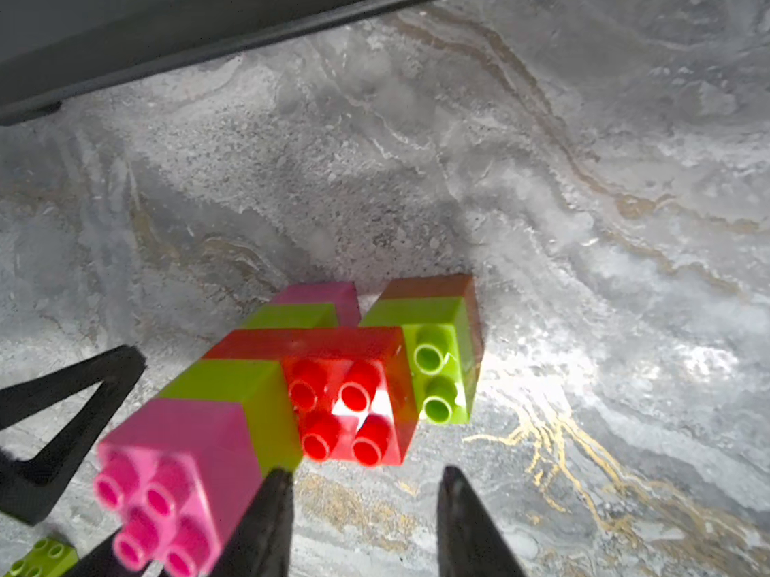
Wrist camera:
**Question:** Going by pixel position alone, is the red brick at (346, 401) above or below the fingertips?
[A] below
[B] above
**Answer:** B

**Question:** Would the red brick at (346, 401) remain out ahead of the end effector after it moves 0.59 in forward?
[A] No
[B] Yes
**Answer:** B

